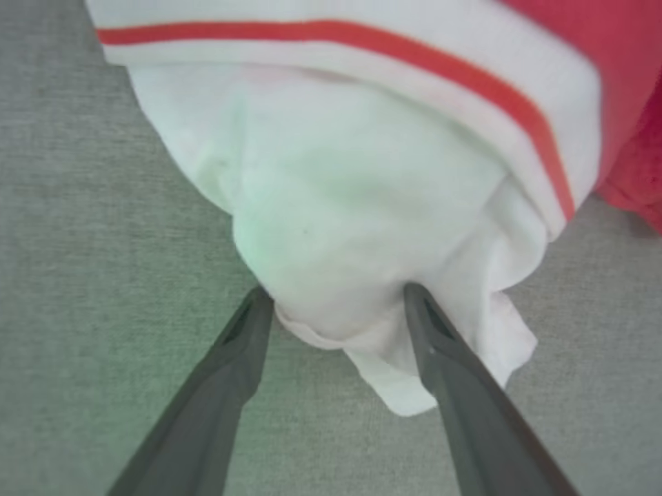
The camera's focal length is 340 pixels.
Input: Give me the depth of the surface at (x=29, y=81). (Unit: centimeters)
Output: About 10.1 cm.
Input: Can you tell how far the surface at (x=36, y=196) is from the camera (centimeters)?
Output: About 10.6 cm.
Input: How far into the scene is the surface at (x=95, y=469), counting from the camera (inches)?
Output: About 5.0 in.
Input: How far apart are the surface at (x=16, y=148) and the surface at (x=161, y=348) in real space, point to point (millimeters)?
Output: About 77 mm.
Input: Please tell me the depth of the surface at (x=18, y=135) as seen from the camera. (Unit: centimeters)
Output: About 10.3 cm.
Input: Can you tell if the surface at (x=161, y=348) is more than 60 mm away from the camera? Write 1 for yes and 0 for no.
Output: 1
